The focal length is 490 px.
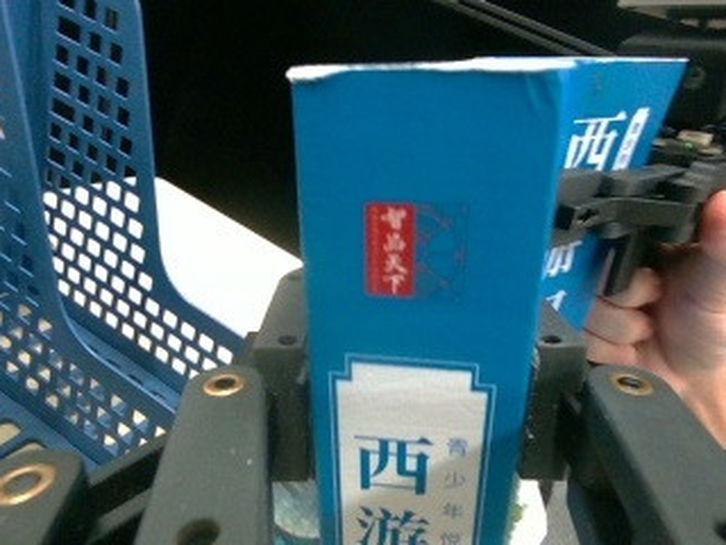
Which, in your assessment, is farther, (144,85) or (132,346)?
(132,346)

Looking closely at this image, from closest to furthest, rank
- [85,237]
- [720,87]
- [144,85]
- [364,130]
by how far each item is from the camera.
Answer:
[364,130] → [720,87] → [144,85] → [85,237]

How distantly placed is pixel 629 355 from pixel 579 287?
6.7cm

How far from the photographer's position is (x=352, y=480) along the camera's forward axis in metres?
0.081

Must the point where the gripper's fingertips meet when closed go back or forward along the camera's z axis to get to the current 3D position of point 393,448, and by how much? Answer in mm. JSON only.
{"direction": "back", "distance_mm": 37}

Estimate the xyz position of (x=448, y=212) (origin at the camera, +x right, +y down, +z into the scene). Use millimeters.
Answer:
(11, -8, 62)

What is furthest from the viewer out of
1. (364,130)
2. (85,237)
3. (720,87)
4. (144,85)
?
(85,237)

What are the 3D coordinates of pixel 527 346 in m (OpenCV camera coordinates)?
(0.023, 0.010, 0.068)

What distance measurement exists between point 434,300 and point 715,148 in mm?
200

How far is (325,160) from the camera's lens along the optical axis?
0.203 ft

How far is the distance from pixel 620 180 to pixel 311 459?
0.488 ft

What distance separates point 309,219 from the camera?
2.57 inches

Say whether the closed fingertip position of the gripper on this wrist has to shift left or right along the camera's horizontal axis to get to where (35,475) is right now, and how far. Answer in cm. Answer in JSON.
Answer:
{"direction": "left", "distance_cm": 4.6}

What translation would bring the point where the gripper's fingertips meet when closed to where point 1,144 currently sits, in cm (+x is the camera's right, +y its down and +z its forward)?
(-19.8, -7.5, 14.0)

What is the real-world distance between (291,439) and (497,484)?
3.3 centimetres

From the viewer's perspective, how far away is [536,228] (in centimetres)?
6.1

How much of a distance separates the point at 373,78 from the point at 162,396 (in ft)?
1.214

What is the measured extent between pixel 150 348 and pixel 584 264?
1.046 ft

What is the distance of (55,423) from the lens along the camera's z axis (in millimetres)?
316

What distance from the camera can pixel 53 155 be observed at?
0.363 meters

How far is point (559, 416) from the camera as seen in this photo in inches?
2.98

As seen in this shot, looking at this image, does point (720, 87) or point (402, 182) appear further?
point (720, 87)

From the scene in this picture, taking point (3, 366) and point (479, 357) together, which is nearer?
point (479, 357)

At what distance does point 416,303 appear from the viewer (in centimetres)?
6.8

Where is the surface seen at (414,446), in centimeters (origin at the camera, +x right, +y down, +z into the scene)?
(0.8, 2.7, 7.6)

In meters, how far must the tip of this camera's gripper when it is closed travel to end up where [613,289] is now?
0.139

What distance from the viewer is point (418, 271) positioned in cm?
6.6
